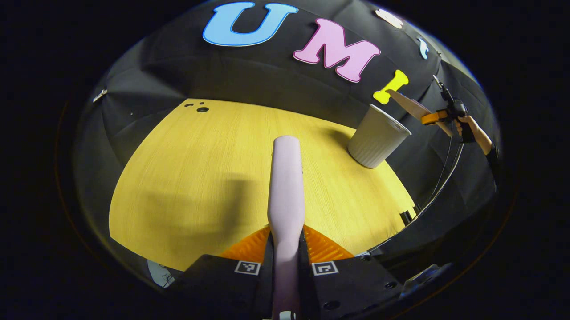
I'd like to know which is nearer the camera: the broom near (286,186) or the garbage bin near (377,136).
The broom, by the look of it.
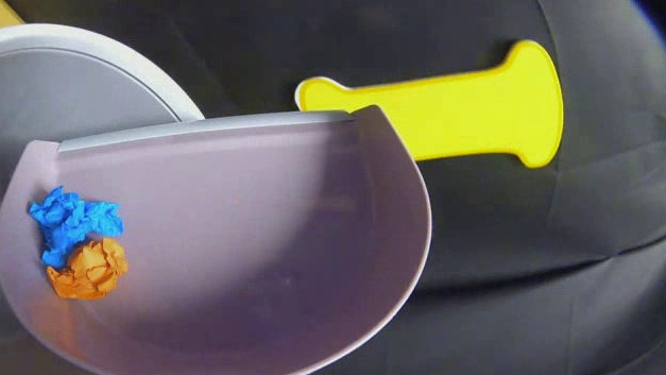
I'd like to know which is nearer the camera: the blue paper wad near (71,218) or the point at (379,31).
The blue paper wad near (71,218), by the look of it.
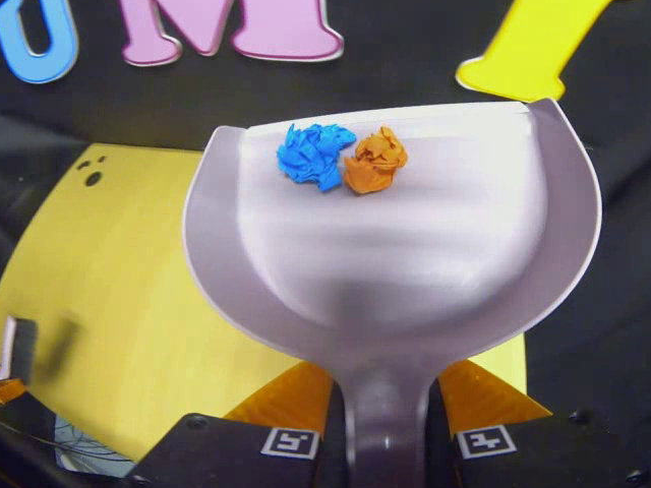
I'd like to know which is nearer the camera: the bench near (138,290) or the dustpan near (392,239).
The dustpan, by the look of it.
